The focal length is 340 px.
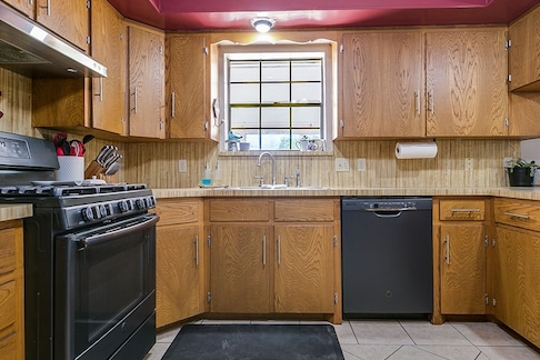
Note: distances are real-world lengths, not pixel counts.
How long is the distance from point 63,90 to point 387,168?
7.61ft

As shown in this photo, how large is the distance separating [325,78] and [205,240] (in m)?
1.68

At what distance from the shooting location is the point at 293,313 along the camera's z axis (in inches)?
89.9

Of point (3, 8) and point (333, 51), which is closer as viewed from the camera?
point (3, 8)

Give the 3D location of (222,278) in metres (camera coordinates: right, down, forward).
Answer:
(-0.31, 0.65, 2.30)

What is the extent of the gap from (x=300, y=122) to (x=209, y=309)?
1.67 meters

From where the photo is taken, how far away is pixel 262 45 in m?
2.84

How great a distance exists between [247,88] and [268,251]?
149 centimetres

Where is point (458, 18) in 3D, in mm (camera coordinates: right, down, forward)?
(1321, -1134, 2333)

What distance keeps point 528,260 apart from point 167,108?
2494mm

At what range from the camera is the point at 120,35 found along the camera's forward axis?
2258 mm

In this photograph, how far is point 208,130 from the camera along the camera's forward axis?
102 inches

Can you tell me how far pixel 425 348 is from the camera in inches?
76.7

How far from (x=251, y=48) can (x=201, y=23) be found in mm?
520

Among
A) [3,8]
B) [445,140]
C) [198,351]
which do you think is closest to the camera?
[3,8]

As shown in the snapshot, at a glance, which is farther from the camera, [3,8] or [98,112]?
[98,112]

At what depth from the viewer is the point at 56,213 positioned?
1.17 meters

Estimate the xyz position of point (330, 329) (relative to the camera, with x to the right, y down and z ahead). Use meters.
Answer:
(0.39, 0.94, 2.18)

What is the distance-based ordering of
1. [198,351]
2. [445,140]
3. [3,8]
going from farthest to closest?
[445,140]
[198,351]
[3,8]

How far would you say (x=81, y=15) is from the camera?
6.01 ft

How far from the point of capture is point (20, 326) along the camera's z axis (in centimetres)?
115

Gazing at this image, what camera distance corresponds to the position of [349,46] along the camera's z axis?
2475 millimetres

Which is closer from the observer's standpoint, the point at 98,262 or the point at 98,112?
the point at 98,262
